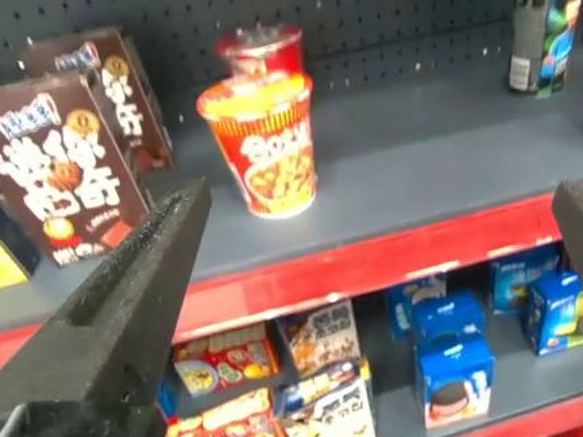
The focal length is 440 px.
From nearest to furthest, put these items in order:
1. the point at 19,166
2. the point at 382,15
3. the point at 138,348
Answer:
the point at 138,348 < the point at 19,166 < the point at 382,15

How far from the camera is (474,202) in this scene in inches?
14.34

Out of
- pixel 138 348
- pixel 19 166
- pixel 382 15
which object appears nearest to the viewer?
pixel 138 348

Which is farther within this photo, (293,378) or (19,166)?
(293,378)

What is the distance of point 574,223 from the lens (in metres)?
0.103

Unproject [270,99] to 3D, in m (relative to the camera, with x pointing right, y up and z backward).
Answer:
(-0.015, 0.091, -0.345)

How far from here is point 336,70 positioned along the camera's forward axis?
0.576 m

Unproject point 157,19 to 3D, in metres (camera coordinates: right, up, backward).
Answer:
(-0.148, 0.223, -0.519)

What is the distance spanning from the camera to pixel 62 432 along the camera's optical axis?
0.222 ft

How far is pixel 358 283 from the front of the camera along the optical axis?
0.359 metres

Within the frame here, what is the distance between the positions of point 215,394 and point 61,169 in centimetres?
49.8

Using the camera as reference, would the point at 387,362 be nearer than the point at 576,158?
No

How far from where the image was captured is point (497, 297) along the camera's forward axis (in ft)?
2.346

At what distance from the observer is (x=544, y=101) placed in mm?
487

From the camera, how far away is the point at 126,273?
0.304ft

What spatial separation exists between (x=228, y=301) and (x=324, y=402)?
26.0 cm

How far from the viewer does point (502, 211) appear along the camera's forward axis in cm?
35.5

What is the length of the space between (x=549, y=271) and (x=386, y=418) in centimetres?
34.1

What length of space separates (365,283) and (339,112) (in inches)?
10.35

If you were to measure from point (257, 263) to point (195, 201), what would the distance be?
0.244 metres

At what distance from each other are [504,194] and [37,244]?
15.88 inches

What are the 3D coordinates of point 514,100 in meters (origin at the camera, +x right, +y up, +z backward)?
(0.265, 0.141, -0.501)
